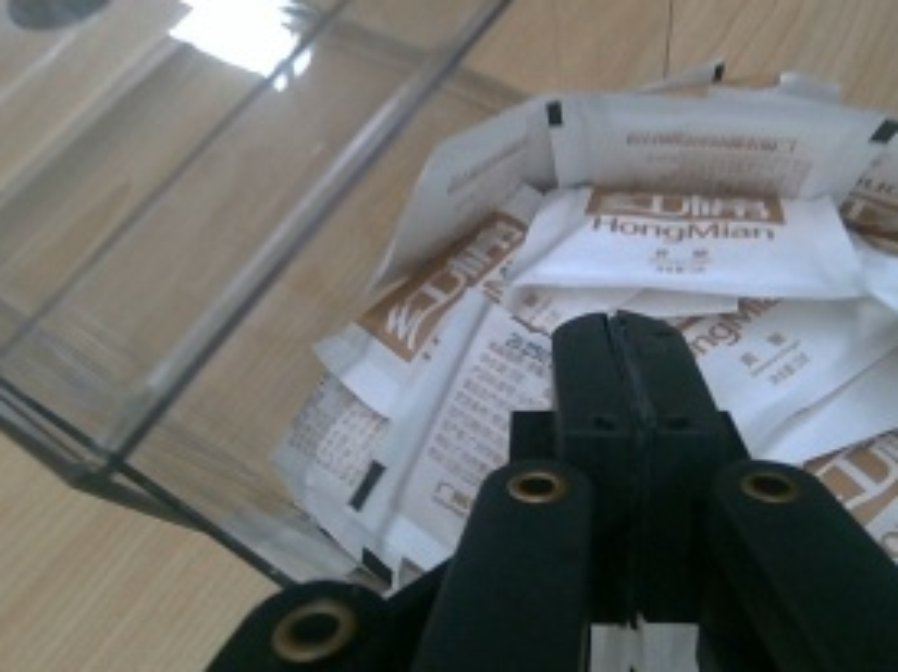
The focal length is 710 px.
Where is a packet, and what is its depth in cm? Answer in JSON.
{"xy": [733, 246], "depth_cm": 14.4}
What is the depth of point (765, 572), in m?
0.060
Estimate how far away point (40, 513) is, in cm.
19.4
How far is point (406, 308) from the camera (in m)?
0.154
